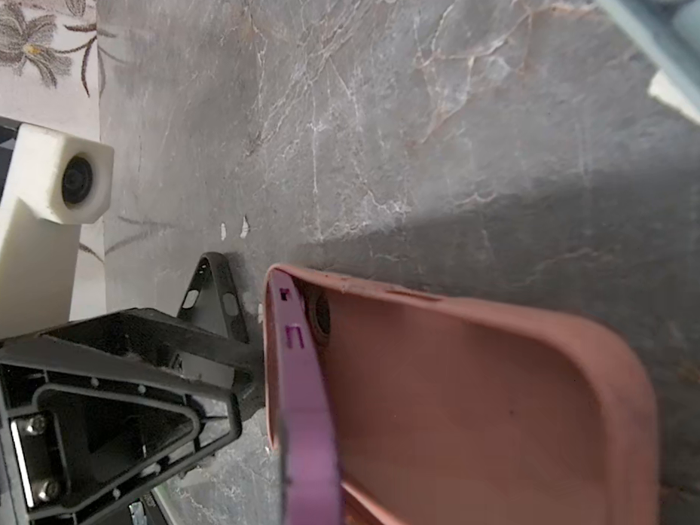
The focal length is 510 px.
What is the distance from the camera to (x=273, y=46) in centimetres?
21.4

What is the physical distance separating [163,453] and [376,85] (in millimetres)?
130

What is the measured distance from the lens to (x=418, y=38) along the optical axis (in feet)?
0.47

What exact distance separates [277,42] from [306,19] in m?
0.02

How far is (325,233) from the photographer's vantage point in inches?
7.21

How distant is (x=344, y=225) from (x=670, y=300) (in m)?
0.10

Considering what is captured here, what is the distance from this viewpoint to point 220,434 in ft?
0.55

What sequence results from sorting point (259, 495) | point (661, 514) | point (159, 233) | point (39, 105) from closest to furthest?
point (661, 514) < point (259, 495) < point (159, 233) < point (39, 105)

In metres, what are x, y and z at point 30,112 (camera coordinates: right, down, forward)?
(-0.416, -0.182, 0.642)

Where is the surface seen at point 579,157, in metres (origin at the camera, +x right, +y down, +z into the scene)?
(0.044, -0.019, 0.105)

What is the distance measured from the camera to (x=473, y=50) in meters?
0.13

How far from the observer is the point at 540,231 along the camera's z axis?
0.367ft

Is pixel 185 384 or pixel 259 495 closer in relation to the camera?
pixel 185 384

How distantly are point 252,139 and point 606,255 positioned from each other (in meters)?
0.17

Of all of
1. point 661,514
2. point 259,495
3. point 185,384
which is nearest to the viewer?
point 661,514

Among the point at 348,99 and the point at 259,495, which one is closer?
the point at 348,99

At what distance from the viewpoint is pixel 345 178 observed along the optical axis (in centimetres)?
17.2

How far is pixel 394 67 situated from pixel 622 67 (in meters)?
0.07

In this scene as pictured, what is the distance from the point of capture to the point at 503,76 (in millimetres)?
119

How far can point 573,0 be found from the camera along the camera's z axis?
0.11 metres

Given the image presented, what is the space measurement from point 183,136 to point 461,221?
0.809 ft

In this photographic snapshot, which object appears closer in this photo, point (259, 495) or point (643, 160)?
point (643, 160)

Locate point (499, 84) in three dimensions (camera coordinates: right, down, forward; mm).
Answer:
(33, -37, 120)
